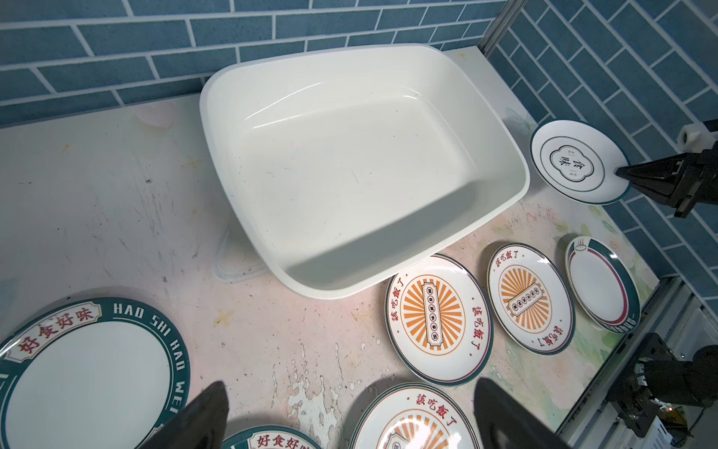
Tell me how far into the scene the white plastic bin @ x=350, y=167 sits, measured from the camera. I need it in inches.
17.0
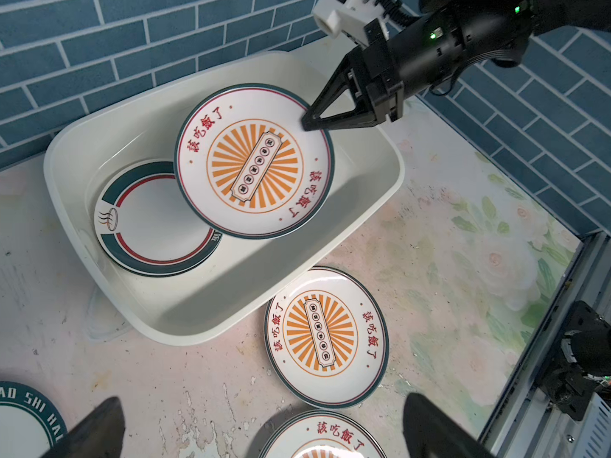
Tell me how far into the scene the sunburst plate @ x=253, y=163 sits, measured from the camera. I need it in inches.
12.9
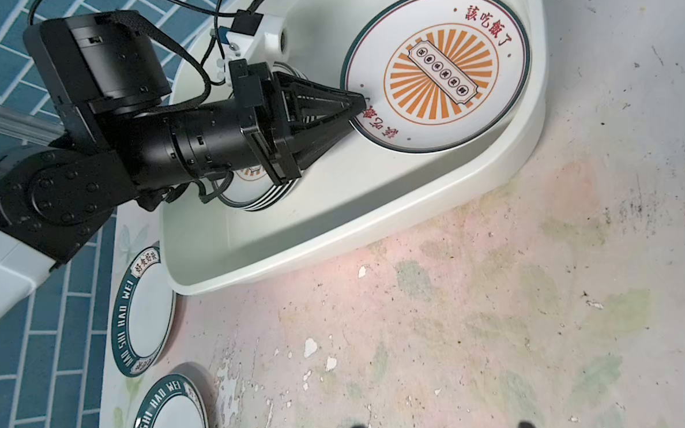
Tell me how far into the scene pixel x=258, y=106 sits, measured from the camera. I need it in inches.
13.1
